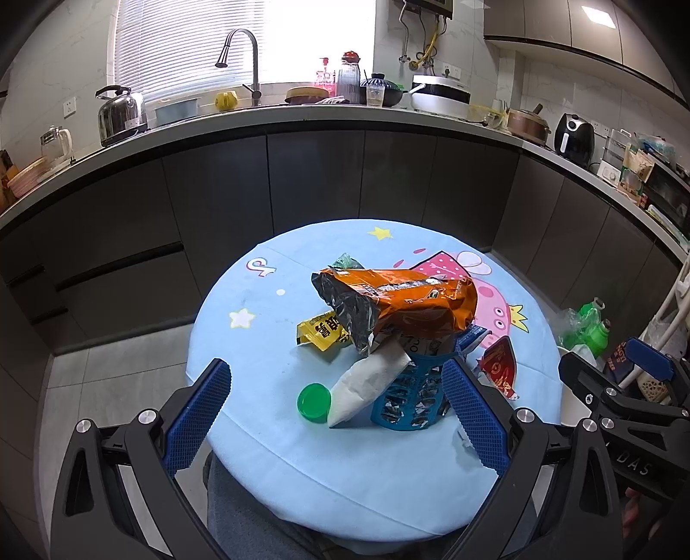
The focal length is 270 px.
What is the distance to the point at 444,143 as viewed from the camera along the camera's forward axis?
0.941 metres

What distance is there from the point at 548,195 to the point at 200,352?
5.334ft

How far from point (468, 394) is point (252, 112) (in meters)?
0.846

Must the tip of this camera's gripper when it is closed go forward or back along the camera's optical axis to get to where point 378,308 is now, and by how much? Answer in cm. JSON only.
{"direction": "forward", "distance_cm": 4.4}

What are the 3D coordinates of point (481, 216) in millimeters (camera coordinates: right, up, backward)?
(816, 420, -1325)

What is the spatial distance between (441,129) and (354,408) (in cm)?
110.3

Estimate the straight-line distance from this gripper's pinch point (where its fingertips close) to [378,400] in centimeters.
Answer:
13.1

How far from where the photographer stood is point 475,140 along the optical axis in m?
0.979

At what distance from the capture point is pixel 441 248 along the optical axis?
50.5 cm

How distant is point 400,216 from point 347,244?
70.5 centimetres

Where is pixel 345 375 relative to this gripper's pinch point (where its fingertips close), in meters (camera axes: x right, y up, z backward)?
(0.006, -0.047, -0.115)

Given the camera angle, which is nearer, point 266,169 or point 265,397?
point 265,397

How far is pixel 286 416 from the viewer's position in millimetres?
250

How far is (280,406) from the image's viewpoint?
0.846 feet

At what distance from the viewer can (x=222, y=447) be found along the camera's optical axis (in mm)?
215

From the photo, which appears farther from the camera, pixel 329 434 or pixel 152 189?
pixel 152 189

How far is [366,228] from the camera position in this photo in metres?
0.550

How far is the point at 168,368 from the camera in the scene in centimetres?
87.5

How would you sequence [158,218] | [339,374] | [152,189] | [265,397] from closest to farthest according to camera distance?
[265,397] → [339,374] → [152,189] → [158,218]

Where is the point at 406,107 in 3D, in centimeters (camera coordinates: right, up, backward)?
(37.5, 100.7, -117.0)

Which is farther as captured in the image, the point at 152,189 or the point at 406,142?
the point at 406,142

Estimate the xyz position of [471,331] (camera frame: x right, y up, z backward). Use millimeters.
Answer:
(155, -48, -281)

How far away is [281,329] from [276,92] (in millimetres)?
1247

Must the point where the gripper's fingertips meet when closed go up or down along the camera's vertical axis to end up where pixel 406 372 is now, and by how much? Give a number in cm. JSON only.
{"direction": "down", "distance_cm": 3.6}

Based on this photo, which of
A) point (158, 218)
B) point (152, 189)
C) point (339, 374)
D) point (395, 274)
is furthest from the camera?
point (158, 218)

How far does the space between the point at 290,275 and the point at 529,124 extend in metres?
1.657

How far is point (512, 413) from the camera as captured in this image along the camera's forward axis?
6.6 cm
